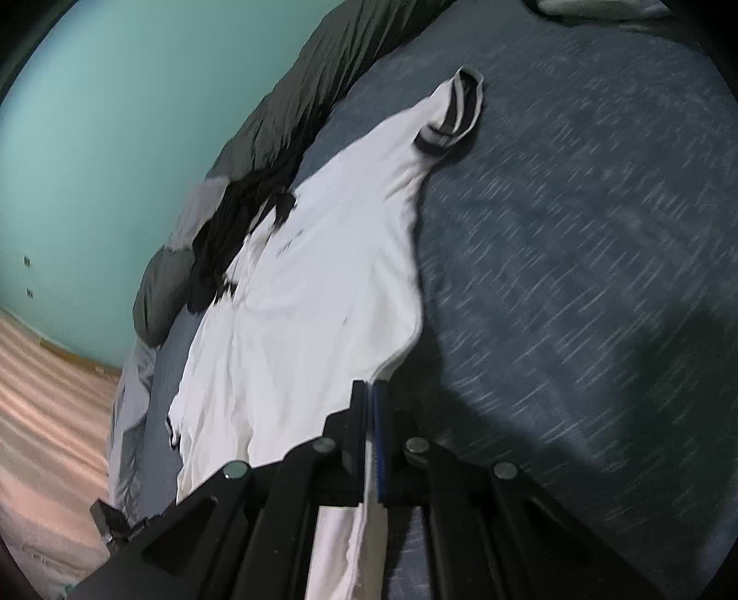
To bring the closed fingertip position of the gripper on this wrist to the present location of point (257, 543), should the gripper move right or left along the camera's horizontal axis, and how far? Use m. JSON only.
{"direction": "left", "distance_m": 0.024}

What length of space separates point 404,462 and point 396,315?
9.8cm

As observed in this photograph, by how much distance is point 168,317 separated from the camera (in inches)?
36.10

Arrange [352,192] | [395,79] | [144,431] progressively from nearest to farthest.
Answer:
[352,192] → [395,79] → [144,431]

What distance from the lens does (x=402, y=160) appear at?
0.217m

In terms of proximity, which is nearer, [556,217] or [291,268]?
[556,217]

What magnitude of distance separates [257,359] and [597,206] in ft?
0.980

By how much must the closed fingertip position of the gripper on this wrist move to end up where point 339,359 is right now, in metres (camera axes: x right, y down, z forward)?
(-0.020, -0.008, 0.051)

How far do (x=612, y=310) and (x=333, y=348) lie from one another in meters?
0.164

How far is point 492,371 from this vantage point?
4.68 inches

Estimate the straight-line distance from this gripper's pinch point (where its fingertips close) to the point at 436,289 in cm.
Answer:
7.2

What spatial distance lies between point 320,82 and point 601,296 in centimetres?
79.2

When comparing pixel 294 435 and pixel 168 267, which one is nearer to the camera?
pixel 294 435

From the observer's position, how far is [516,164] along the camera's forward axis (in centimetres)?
15.2

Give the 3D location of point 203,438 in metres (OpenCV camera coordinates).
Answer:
(-0.217, 0.162, 0.305)

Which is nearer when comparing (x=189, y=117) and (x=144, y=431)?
(x=189, y=117)

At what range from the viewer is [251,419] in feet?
0.768

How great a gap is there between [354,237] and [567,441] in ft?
0.665

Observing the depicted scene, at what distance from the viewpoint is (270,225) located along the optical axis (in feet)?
1.366

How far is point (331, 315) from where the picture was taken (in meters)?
0.207

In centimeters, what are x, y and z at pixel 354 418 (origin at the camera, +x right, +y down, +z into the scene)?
(-0.5, 3.7, 9.8)

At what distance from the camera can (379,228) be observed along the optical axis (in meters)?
0.206

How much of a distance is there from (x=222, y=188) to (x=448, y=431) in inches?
32.96

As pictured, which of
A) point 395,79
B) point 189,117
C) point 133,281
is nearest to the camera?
point 395,79

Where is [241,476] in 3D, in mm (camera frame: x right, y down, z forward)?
(-36, 45, 64)

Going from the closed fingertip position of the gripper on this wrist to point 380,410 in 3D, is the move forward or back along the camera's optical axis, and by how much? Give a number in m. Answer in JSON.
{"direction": "back", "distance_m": 0.027}

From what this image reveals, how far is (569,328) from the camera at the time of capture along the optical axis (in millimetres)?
99
